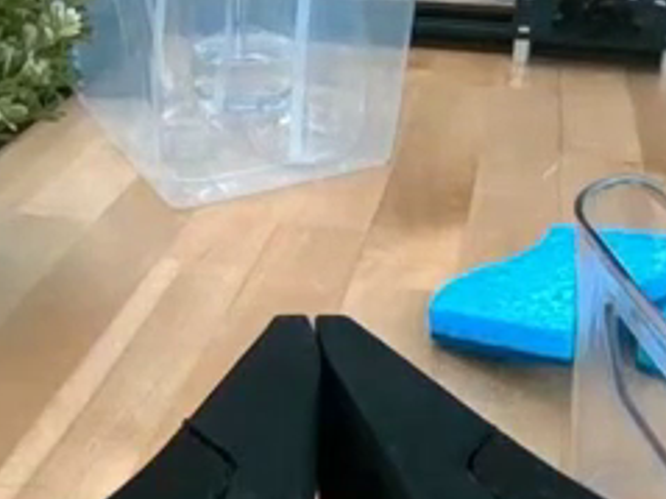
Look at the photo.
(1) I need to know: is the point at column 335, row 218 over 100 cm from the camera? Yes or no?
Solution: No
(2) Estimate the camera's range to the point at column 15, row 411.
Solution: 33.8 cm
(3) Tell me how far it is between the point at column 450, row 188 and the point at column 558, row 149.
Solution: 9.5 cm
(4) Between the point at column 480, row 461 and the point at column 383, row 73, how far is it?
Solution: 45.5 cm
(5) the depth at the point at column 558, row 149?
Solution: 57.8 cm
